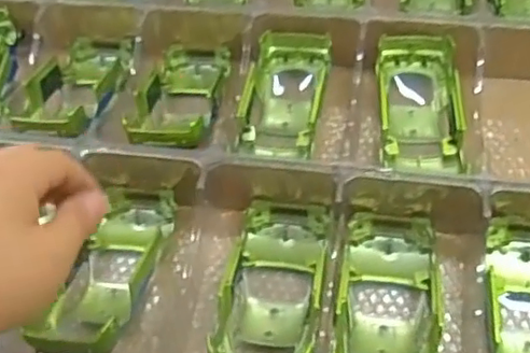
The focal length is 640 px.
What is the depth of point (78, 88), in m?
0.458
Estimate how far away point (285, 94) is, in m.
0.440
